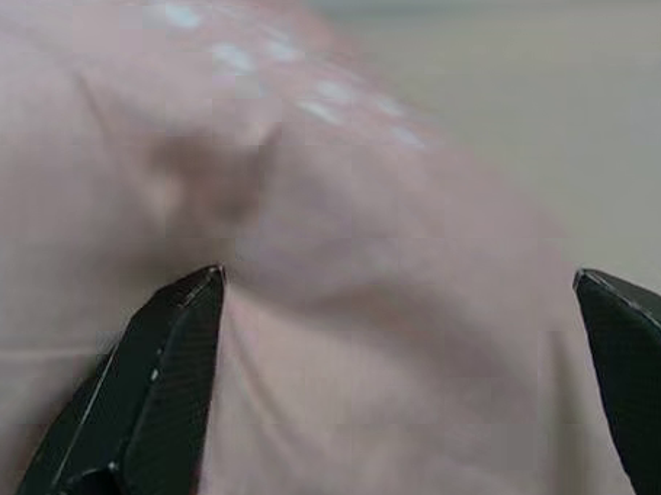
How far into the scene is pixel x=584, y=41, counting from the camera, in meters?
0.799 m
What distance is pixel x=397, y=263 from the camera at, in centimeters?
11.9 cm
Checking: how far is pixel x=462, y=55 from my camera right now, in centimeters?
81.6 cm
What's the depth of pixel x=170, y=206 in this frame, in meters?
0.101 m
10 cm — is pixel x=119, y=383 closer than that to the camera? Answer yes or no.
Yes
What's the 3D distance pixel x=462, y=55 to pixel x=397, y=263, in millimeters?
770 mm
